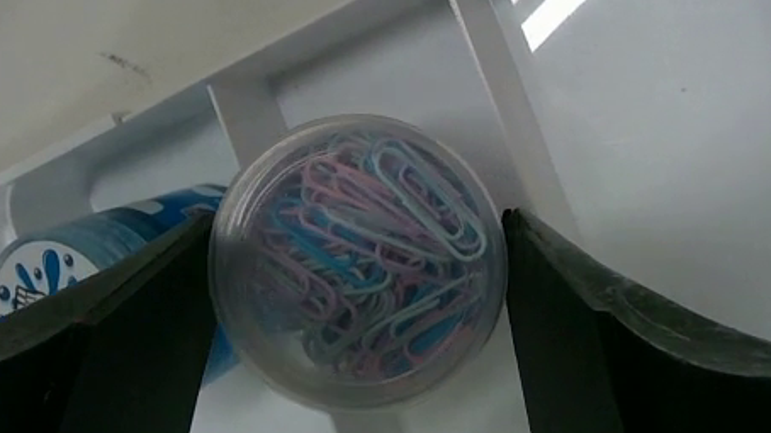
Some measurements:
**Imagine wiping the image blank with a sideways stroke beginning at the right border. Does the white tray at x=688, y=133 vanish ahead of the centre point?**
yes

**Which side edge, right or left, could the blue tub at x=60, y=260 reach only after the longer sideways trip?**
right

